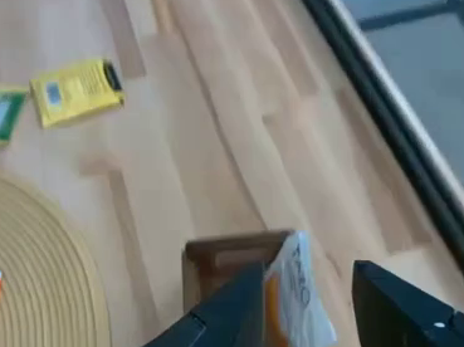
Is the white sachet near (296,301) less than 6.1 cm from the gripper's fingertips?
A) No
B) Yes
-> A)
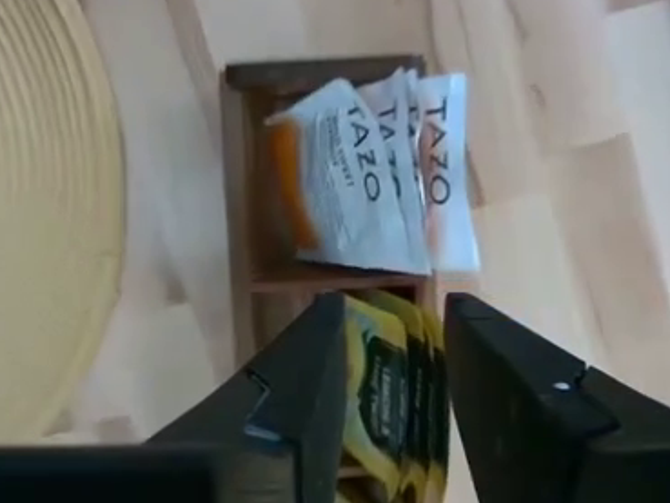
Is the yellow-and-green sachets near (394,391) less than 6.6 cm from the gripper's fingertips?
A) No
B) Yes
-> A)
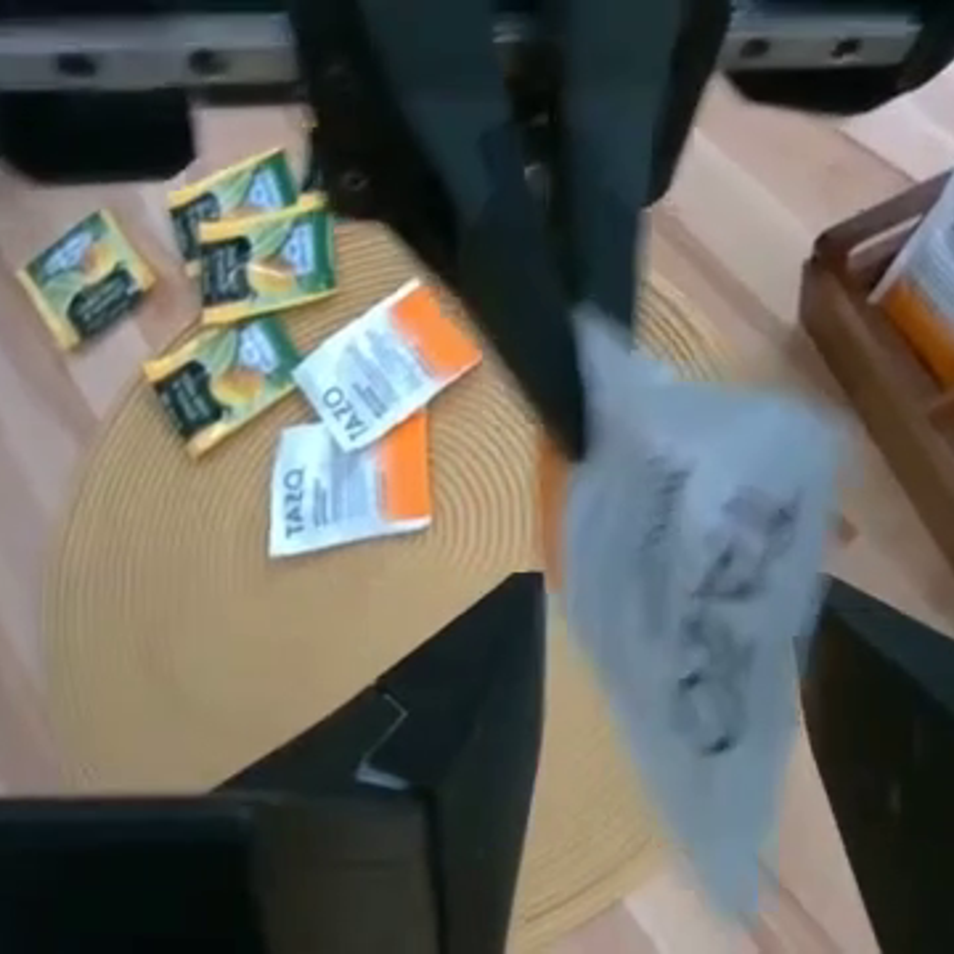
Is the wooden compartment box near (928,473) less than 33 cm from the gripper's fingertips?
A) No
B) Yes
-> B)
